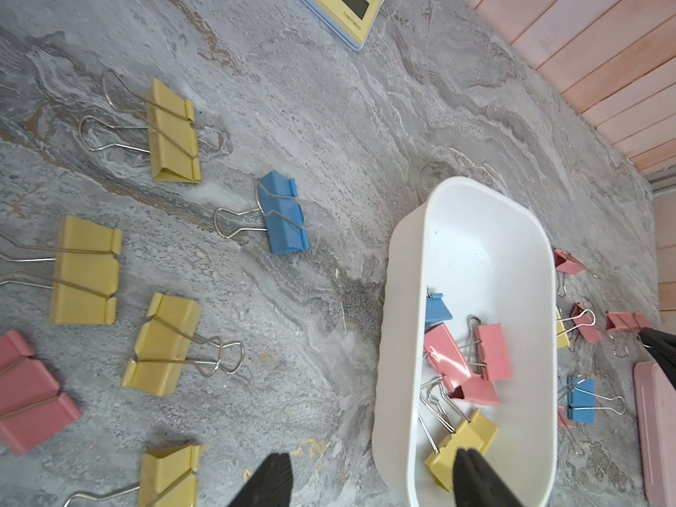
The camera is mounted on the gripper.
1. Is the yellow clip near (174, 161) left or right of the gripper, and by how much? Answer in a sentence.
The lateral shift required before the jaws line up with the yellow clip near (174, 161) is 0.116 m to the left.
2. Is the pink clip near (446, 358) left or right of the gripper, and by how much? Answer in a sentence.
The lateral shift required before the jaws line up with the pink clip near (446, 358) is 0.064 m to the right.
3. Is the blue clip near (582, 401) left or right of the gripper, and by how much? Answer in a sentence.
The lateral shift required before the jaws line up with the blue clip near (582, 401) is 0.264 m to the right.
4. what's the forward distance to the blue clip near (582, 401) from the fingertips along the tool axis
Answer in a sentence.
Looking down the gripper's axis, the fingertips are behind the blue clip near (582, 401) by 0.225 m.
